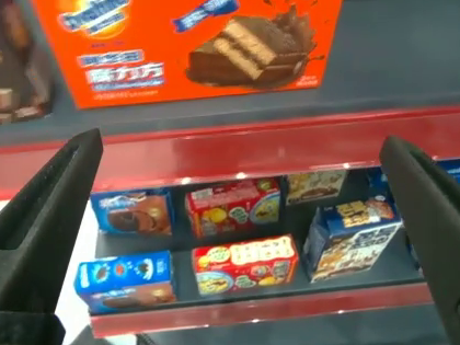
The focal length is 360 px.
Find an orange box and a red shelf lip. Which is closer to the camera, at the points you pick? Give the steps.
Orange box: at (167, 31), depth ≈ 15.1 cm
Red shelf lip: at (374, 298), depth ≈ 46.8 cm
Depths: 15.1 < 46.8
Answer: orange box
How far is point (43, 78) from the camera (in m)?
0.175
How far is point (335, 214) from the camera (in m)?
0.394
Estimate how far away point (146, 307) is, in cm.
45.9
